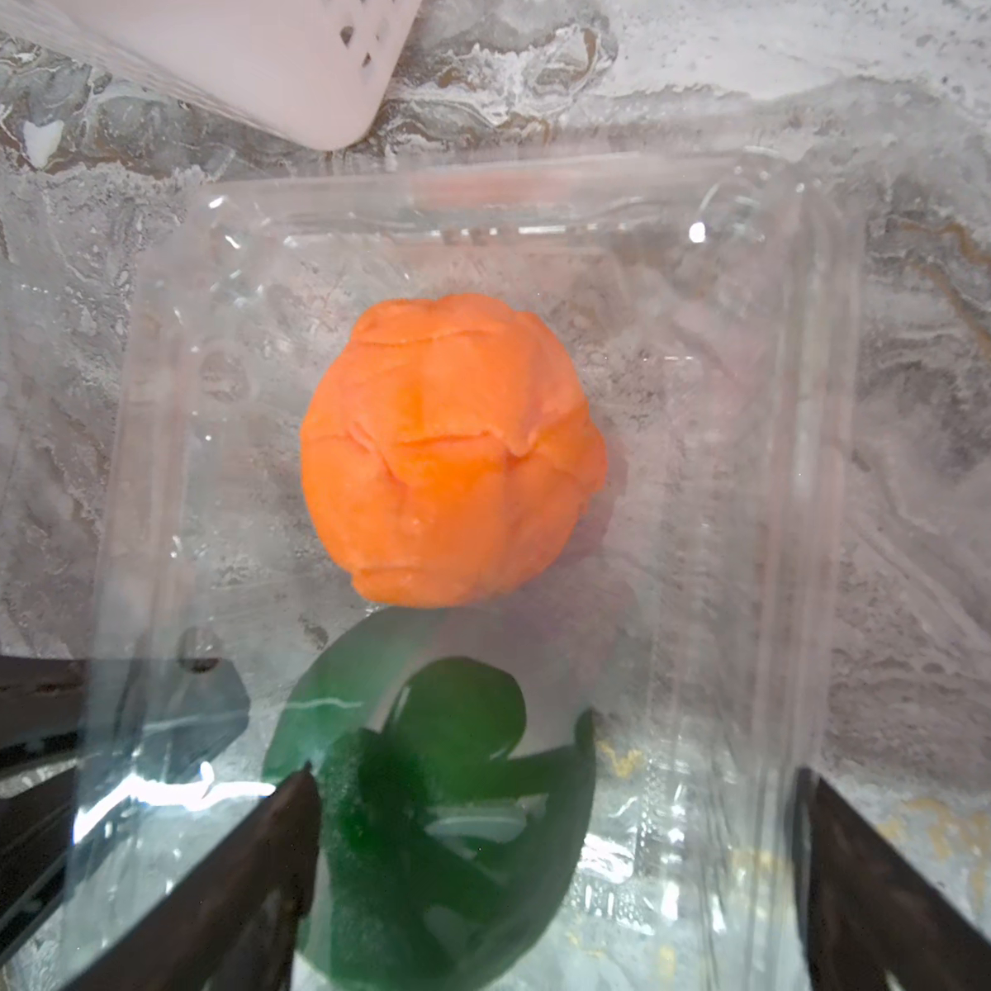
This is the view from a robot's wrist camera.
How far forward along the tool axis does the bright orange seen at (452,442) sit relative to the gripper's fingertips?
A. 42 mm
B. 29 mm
A.
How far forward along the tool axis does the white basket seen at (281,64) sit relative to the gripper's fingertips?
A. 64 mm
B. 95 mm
B.
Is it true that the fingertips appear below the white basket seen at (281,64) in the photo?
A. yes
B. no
A.
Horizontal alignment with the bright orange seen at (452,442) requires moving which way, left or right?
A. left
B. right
A.
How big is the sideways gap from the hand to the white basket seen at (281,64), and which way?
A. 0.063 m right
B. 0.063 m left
B.
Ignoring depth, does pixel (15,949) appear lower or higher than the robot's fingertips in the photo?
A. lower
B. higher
A.
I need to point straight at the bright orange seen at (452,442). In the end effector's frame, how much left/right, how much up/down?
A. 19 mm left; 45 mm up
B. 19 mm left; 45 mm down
A.
